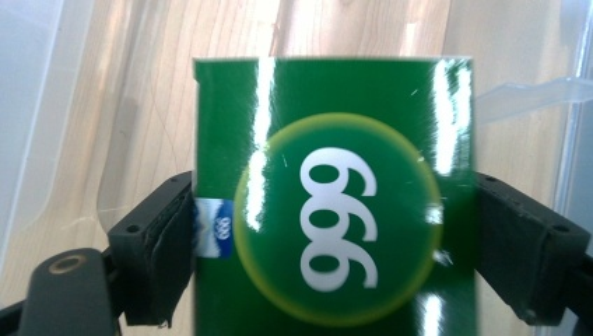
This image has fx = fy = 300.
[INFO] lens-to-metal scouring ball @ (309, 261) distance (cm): No metal scouring ball visible.
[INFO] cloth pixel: No cloth in view.
[INFO] pixel (518, 265) depth value (cm): 6.8
[INFO] pixel (532, 175) depth from viewpoint (cm): 16.9
